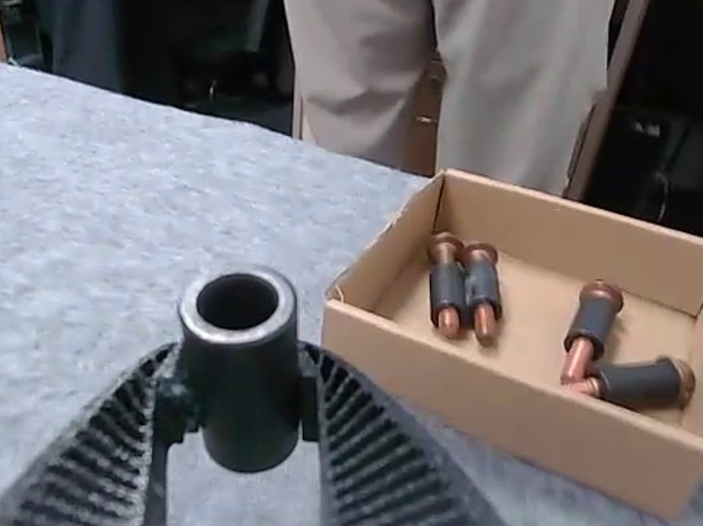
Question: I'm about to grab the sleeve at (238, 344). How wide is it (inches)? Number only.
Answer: 0.8

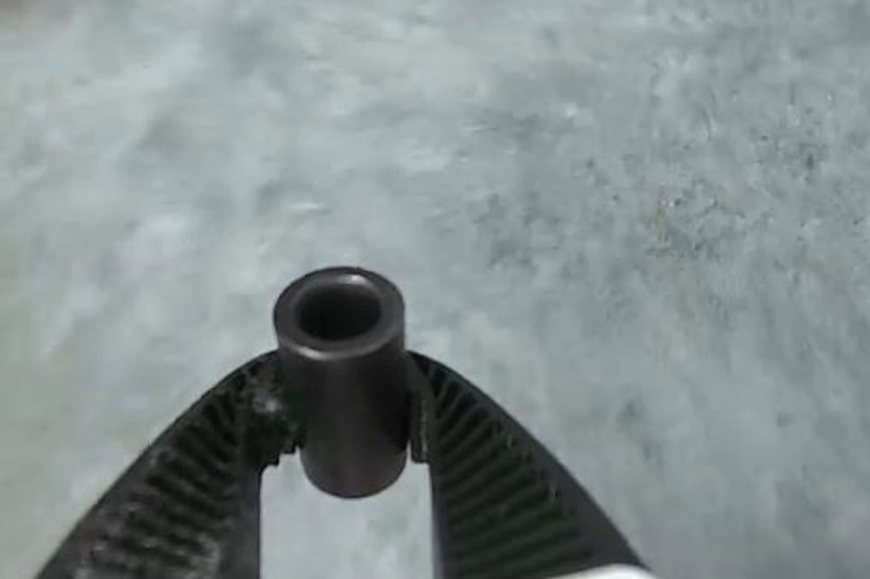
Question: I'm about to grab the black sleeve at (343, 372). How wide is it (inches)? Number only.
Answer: 0.8

